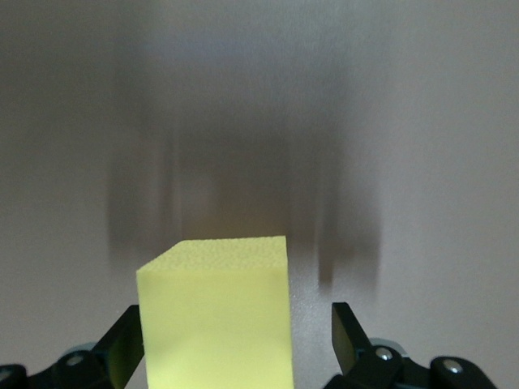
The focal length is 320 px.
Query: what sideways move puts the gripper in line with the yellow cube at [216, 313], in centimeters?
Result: 0.6 cm left, more or less.
